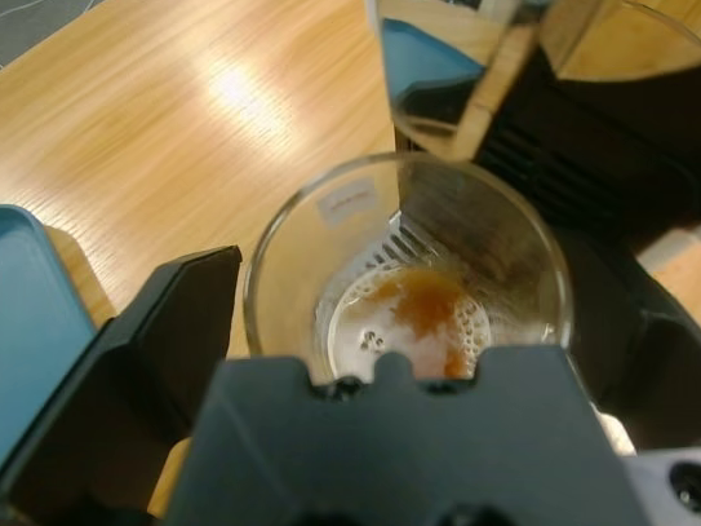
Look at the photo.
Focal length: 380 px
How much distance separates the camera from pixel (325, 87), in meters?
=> 0.259m
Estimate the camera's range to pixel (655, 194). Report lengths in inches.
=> 2.9in
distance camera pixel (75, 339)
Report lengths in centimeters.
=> 20.7cm
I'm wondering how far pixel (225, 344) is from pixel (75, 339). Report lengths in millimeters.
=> 145mm
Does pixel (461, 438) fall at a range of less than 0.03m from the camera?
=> no
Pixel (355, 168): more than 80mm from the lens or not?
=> yes
